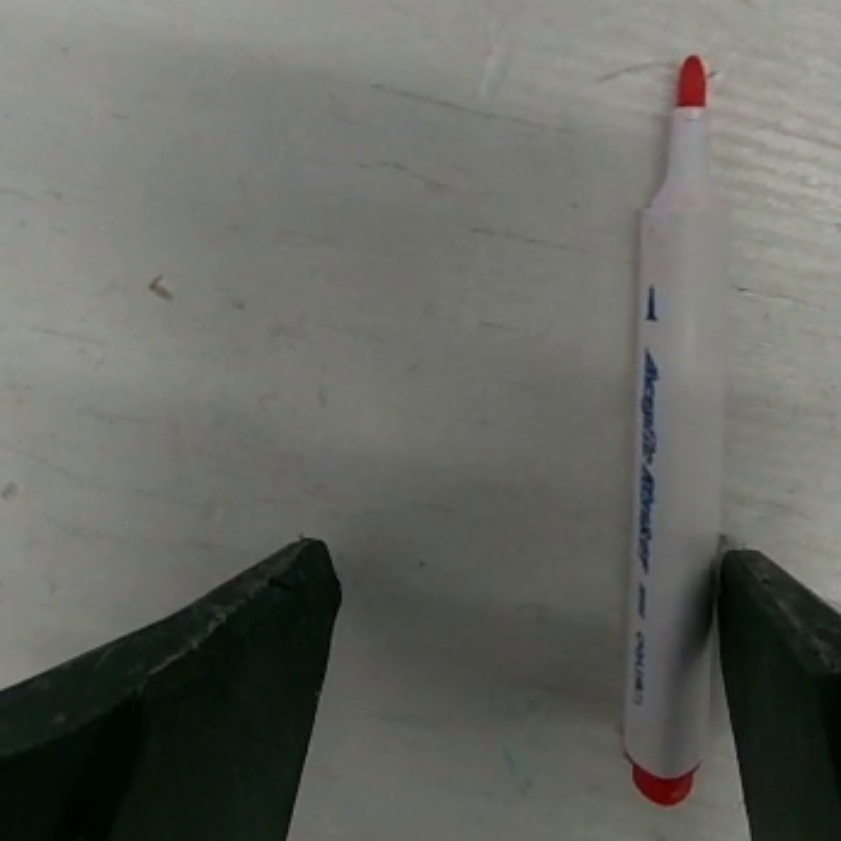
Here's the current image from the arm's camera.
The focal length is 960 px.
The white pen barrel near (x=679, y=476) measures 0.013m across.
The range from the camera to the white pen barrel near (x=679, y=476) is 0.141m.
